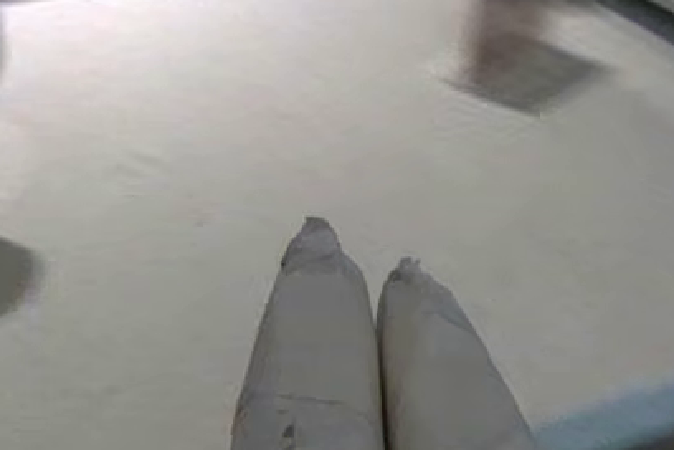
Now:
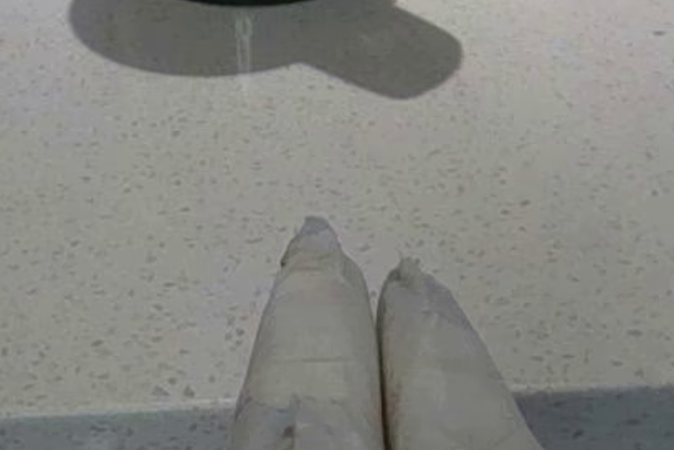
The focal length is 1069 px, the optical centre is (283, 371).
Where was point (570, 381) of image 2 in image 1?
out of view
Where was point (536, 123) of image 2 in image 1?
[110, 319]
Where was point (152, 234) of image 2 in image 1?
out of view
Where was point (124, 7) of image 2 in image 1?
out of view
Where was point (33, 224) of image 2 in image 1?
out of view
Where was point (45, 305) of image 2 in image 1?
out of view
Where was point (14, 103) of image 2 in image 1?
out of view
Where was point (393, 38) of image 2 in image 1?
out of view
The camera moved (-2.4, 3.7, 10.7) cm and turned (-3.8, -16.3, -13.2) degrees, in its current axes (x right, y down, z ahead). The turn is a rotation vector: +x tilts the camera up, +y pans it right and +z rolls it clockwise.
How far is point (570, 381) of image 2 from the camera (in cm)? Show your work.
Match in image 1: out of view, so can't triangulate
Estimated depth ≈ 32.4 cm
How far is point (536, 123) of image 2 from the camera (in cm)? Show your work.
Match in image 1: (110, 319)
Lens distortion: small
Corrected for the turn = (110, 319) rotated by (3.8, 16.3, 13.2) degrees = (438, 245)
Parallax in y = 245 - 123 = 122 px
Pixels from centre = 245 - 371 = -126 px
Depth = (focal length × move down - pixels from centre × move ahead) / parallax = (1069 × 3.7 - (-126) × 10.7) / 122 = (3955.3 - (-1348.2)) / 122 = 5303.5 / 122 = 43.5 cm
